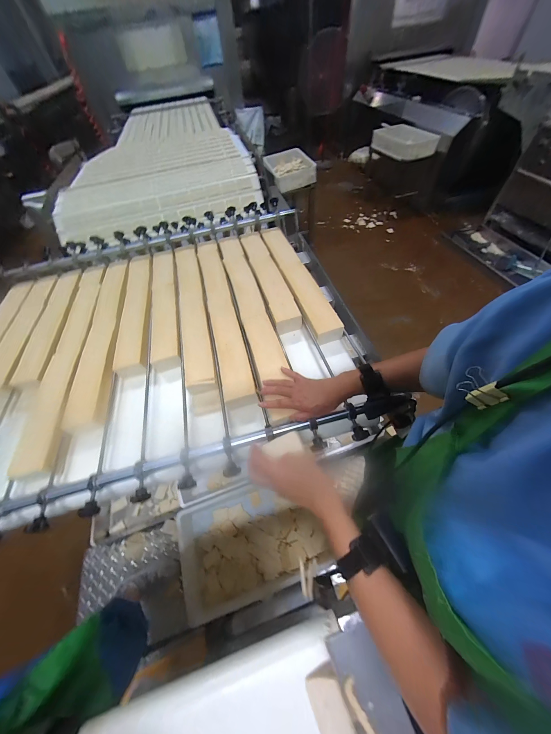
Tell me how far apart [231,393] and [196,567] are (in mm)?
999

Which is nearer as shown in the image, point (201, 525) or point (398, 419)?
point (398, 419)

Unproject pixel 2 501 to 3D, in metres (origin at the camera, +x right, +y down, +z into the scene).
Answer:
(-0.570, 0.281, 0.498)

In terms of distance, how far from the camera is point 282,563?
1.025 metres

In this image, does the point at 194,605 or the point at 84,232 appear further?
the point at 84,232

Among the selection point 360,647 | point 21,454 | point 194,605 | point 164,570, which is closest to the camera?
point 360,647

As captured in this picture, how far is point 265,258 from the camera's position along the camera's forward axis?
0.874 meters

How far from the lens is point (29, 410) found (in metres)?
0.664

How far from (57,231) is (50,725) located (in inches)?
78.00

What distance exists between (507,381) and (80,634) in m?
0.882

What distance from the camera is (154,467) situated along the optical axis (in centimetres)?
50.4

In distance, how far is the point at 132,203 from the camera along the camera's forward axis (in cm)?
139.0

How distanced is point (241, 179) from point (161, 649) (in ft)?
7.943

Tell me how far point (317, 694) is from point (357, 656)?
0.080 metres

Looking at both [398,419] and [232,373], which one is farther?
[232,373]

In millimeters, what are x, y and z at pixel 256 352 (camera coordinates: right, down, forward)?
(-51, -37, 631)

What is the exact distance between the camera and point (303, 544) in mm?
1073

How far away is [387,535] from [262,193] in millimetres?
1732

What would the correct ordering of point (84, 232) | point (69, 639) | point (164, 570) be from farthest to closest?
point (84, 232), point (164, 570), point (69, 639)

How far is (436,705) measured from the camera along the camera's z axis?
22.7cm

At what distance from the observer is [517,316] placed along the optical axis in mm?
201

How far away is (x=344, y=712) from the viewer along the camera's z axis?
0.335 m

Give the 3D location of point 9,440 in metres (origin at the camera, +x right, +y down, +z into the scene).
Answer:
(-0.695, 0.192, 0.623)
